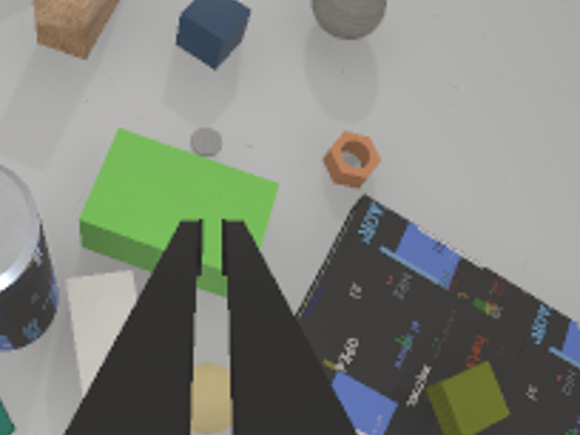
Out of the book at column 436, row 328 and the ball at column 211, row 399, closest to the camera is the ball.
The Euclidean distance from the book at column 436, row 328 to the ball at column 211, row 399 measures 14.8 cm.
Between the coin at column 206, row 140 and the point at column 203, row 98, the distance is 3.5 cm.
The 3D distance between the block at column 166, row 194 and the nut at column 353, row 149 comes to 14.9 cm.
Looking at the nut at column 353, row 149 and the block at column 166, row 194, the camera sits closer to the block.
